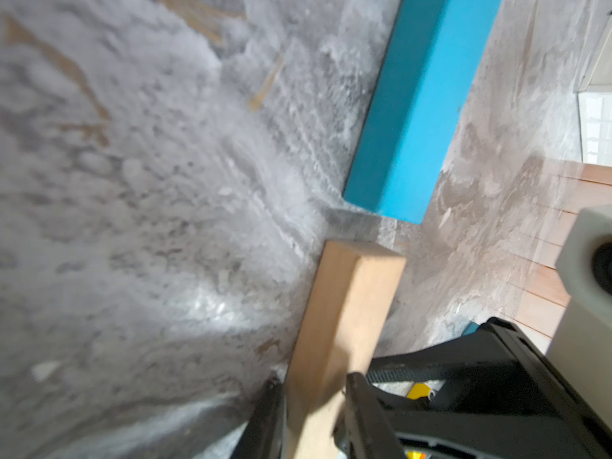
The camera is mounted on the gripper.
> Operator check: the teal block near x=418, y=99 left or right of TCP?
right
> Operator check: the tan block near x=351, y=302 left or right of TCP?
right
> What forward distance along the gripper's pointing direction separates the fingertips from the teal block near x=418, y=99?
1.6 cm
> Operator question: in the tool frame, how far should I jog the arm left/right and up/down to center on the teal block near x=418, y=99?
2.7 cm right; 8.4 cm up
